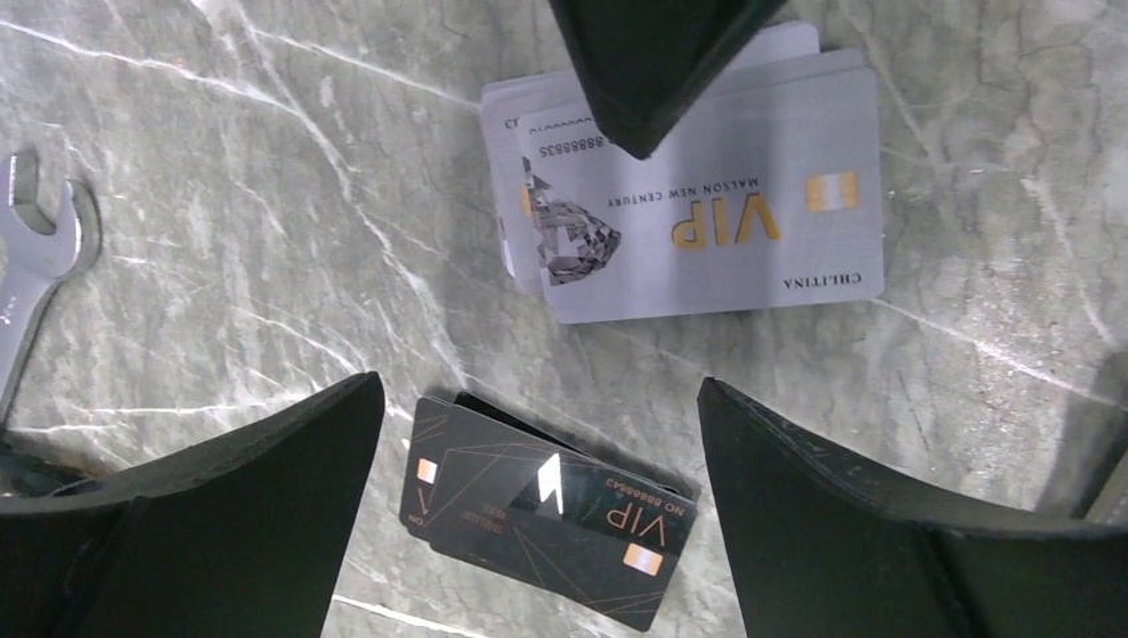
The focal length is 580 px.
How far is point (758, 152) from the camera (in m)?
0.144
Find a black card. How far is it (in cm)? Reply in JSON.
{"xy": [515, 504], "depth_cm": 19.3}
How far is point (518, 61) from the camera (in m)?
0.161
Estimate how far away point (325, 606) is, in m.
0.116
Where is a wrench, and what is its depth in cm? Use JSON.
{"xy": [52, 249], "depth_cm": 22.6}
